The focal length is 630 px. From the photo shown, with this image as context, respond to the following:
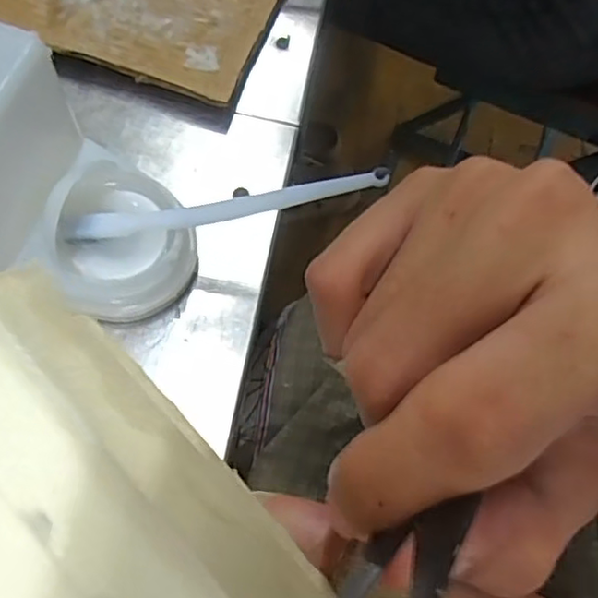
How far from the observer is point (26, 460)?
61 millimetres

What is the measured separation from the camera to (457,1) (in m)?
0.611

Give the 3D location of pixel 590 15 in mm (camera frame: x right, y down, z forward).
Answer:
(271, -264, 586)

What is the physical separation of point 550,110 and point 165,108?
520 mm

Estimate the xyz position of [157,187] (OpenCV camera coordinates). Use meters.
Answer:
(-0.076, -0.060, 0.337)

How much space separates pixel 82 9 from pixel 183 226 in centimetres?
17.7

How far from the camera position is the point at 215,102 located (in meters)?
0.381

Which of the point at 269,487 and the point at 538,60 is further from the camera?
the point at 538,60

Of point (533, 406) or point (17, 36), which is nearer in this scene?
point (533, 406)

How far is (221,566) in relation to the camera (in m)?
0.086

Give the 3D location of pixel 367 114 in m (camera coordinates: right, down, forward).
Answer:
(0.152, -0.408, 1.395)

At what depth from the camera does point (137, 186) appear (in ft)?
1.108

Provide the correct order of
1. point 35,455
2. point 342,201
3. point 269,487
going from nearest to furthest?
1. point 35,455
2. point 269,487
3. point 342,201

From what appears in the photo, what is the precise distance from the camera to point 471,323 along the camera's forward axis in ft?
0.376

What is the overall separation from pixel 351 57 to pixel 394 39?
635 mm

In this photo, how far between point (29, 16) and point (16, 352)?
39.4 centimetres

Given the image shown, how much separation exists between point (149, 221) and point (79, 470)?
0.902 feet

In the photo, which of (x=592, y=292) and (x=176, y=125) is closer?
(x=592, y=292)

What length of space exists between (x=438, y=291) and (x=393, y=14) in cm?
59.6

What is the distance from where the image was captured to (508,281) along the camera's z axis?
0.380ft

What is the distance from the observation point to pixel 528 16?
1.977 ft

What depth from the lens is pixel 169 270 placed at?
0.322m

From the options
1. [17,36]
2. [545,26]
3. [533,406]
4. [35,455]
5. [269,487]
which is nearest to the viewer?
[35,455]
